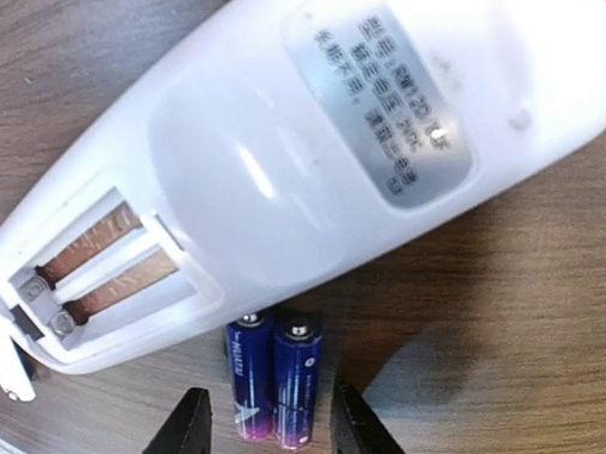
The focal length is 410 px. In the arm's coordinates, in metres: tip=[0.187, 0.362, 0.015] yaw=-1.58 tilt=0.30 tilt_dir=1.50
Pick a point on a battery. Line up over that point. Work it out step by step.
Battery: at (249, 335)
Going straight down, the gripper lands at: (271, 407)
Offset right in the picture ≈ -0.003 m
Offset up in the picture ≈ 0.028 m
Picture right, in the arm's axes = (cos(yaw), sin(yaw)) = (cos(-1.58), sin(-1.58)) = (-0.009, -1.000)
Picture up, in the arm's axes = (-sin(yaw), cos(yaw)) = (1.000, -0.009)
Move = offset right · picture right + offset up · picture up = -0.003 · (-0.009, -1.000) + 0.028 · (1.000, -0.009) = (0.028, 0.003) m
New position = tip + move = (0.187, 0.362) + (0.028, 0.003) = (0.215, 0.365) m
Length of the move = √(0.028² + 0.003²) = 0.028 m
Lined up before the move (within 0.02 m)? 0.028 ≥ 0.02, so no
